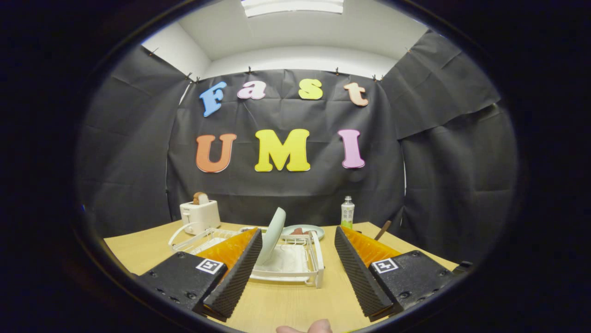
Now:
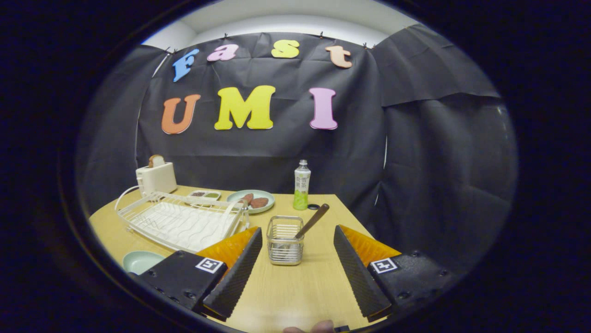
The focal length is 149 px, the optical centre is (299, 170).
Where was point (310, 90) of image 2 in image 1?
[339, 133]
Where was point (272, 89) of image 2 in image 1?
[306, 132]
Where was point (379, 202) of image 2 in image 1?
[403, 223]
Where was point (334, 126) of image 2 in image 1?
[362, 164]
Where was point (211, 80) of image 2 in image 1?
[246, 120]
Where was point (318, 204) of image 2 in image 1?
[360, 230]
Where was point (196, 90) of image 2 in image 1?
[231, 129]
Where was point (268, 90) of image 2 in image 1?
[303, 134]
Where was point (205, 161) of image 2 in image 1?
[246, 199]
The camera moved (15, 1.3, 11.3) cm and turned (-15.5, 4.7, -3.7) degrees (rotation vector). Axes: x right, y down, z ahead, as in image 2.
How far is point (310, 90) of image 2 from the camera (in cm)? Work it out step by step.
In image 1: (339, 133)
Lens distortion: too large to triangulate
Depth ≈ 76.5 cm
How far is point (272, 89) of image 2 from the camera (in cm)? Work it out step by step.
In image 1: (306, 132)
Lens distortion: too large to triangulate
Depth ≈ 73.8 cm
